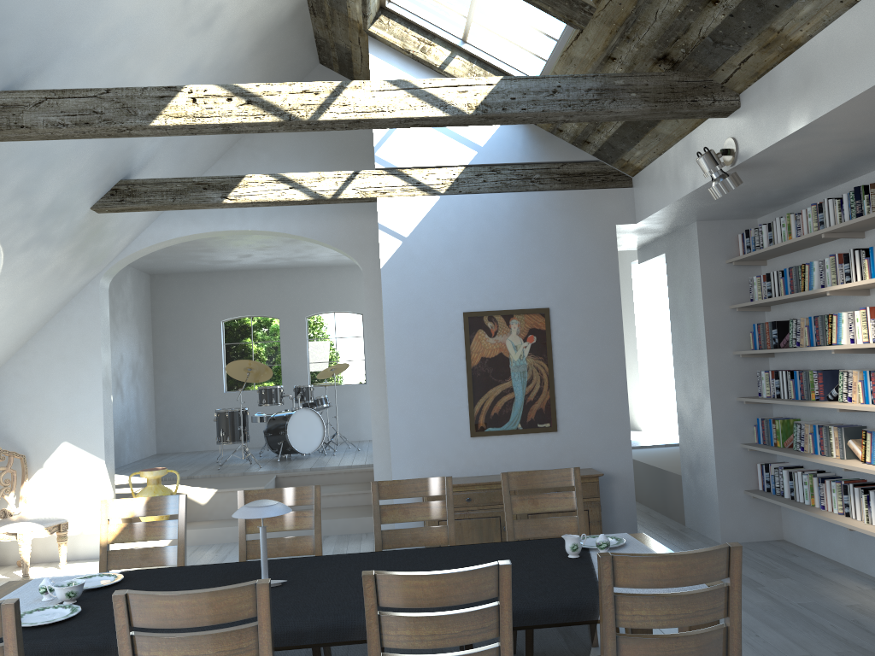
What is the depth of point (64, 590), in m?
3.09
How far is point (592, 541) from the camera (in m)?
3.59
